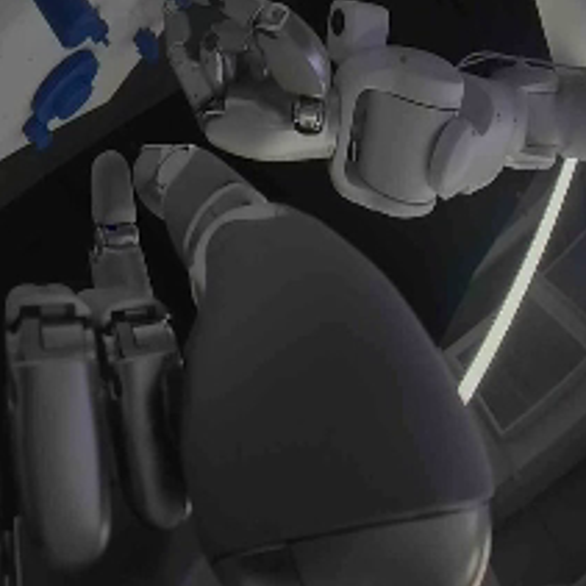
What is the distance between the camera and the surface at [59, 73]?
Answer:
The depth is 8.1 inches.
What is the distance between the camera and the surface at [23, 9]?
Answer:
The depth is 4.6 inches.
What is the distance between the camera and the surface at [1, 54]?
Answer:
The depth is 5.1 inches.
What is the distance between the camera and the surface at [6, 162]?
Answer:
The depth is 10.5 inches.
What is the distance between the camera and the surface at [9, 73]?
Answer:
The depth is 6.1 inches.
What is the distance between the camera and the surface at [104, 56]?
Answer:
The depth is 10.3 inches.
